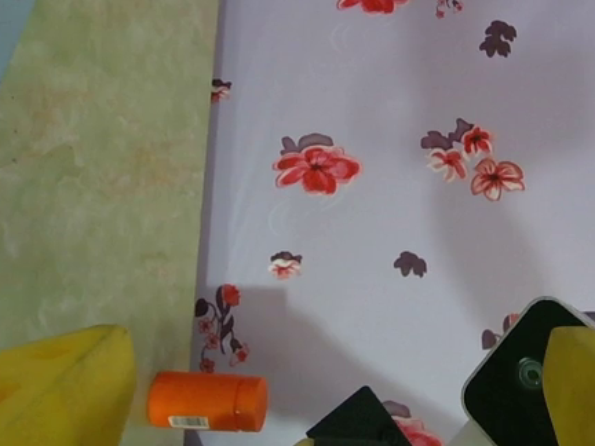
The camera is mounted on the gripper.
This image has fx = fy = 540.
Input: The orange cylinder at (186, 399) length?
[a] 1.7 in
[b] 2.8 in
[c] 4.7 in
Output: c
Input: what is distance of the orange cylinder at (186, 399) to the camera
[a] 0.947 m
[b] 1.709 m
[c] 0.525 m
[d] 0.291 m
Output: c
